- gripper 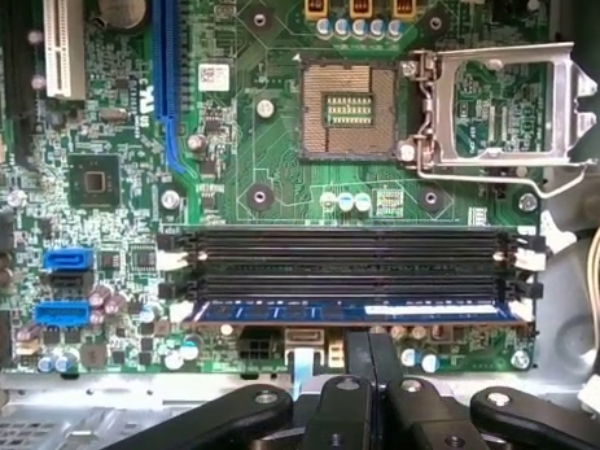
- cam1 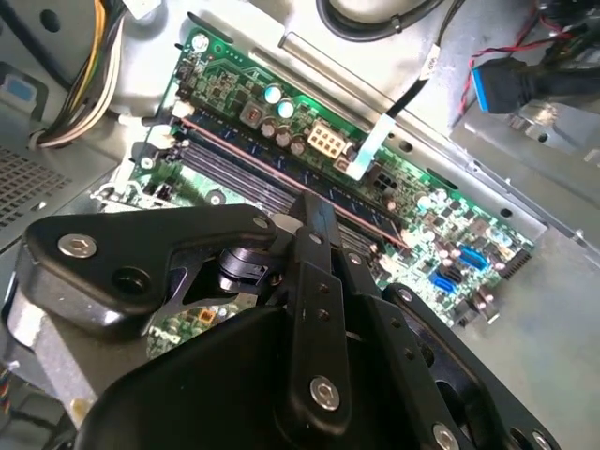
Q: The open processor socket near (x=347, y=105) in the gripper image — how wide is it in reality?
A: 4.0 cm.
